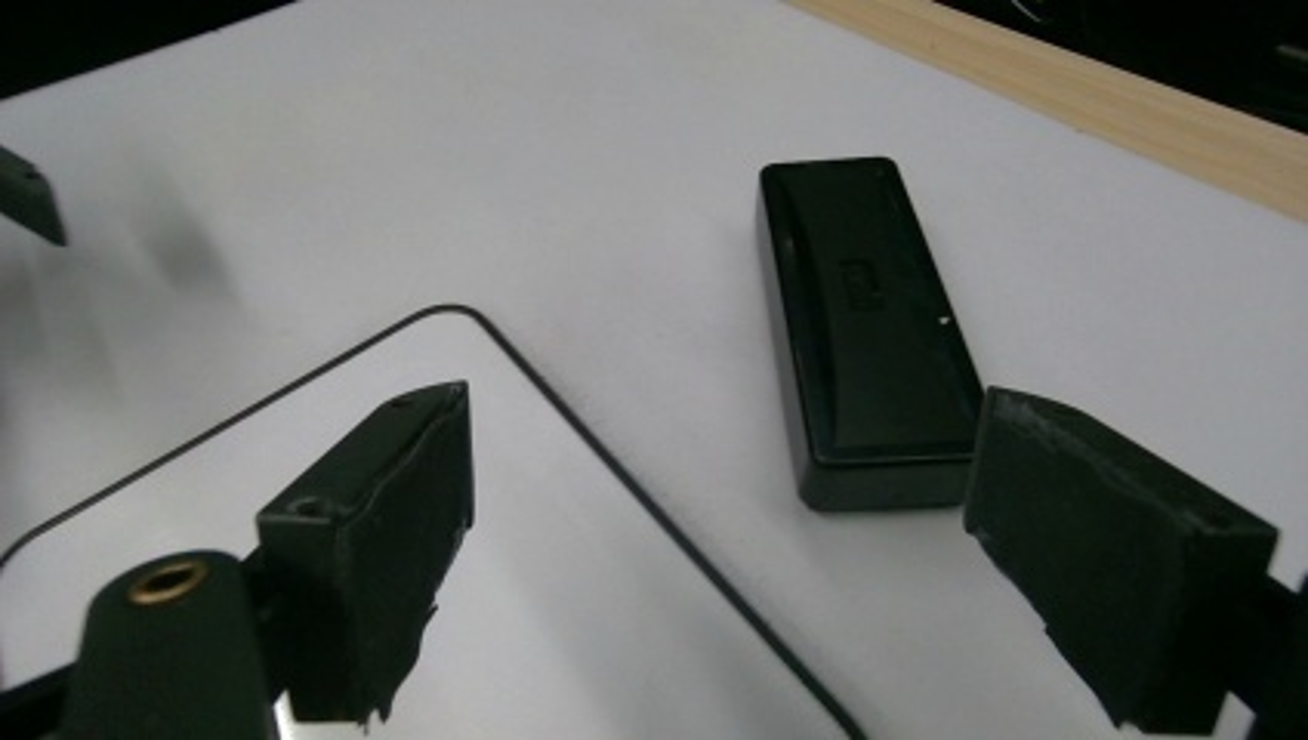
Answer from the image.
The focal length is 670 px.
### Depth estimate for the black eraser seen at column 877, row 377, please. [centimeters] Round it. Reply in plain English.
The distance from the camera to the black eraser seen at column 877, row 377 is 18 centimeters.

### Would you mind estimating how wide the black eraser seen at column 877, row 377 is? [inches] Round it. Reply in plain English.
Width-wise, the black eraser seen at column 877, row 377 comes in at 2 inches.

